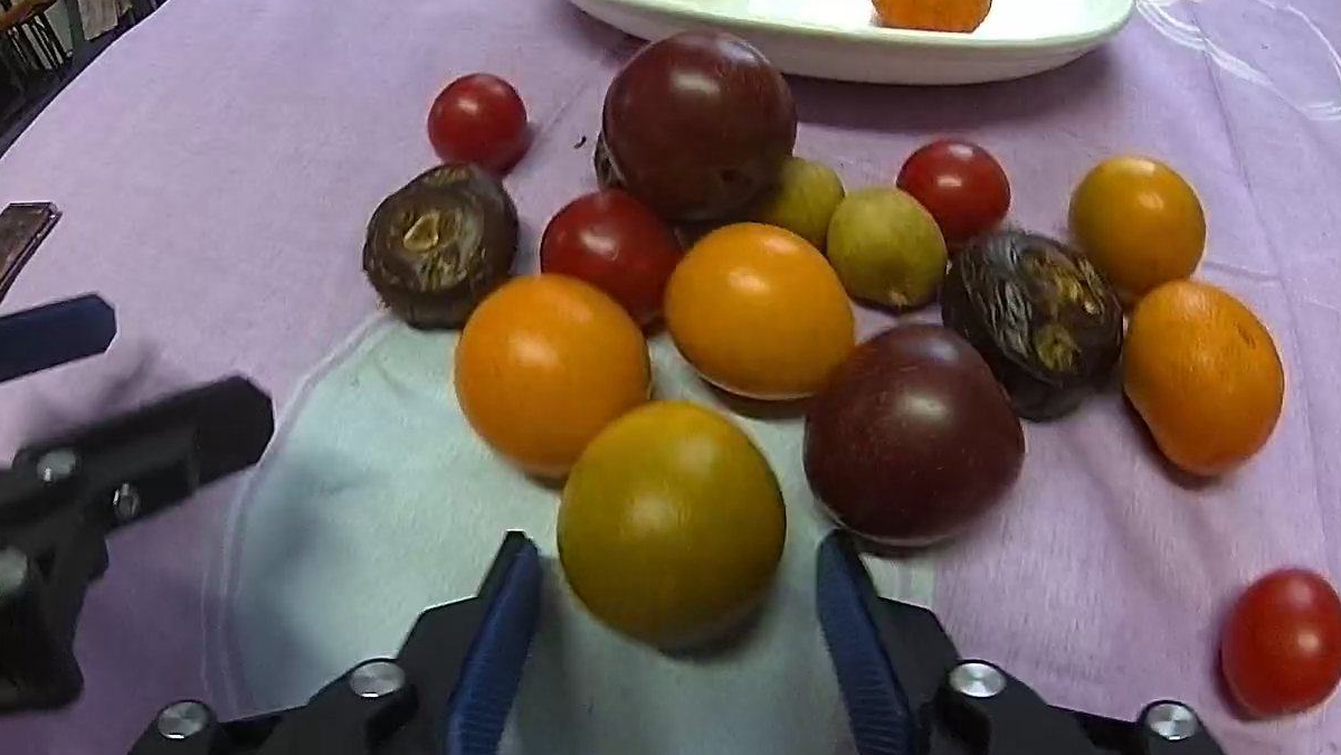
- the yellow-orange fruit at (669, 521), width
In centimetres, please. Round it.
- About 4 cm.
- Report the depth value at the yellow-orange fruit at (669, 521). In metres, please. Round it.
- Roughly 0.10 m.
